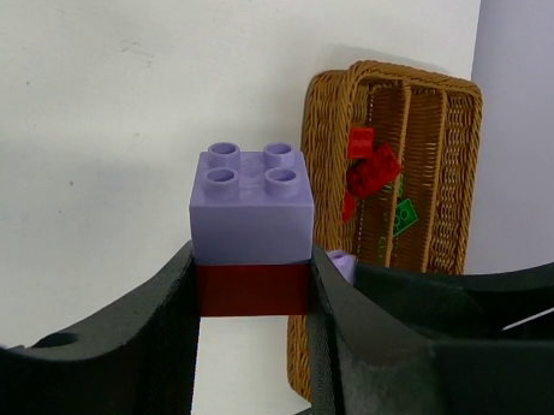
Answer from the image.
what is distance of the spot at (76, 75) to the camera
Report lengths in cm. Digits only.
33.7
Can you estimate how far the spot at (49, 201) is from the spot at (76, 75), in cm? Digits only.
9.4
distance camera the spot at (320, 266)
Report lengths in cm. Digits only.
11.9
Ranking the spot at (363, 226) and the spot at (65, 187) by distance from the camera, which comes out farther?
spot at (363, 226)
What depth would a depth sensor at the camera report for the spot at (49, 201), in cm? Digits only.
34.1
What's the camera depth reading for the spot at (46, 183), in cm? Digits only.
33.8
Can you tell how far the spot at (550, 9) is from the camera, in cm? Digits only.
65.8
How far off is the spot at (363, 226) from the spot at (65, 187), in cm? Digits only.
34.3
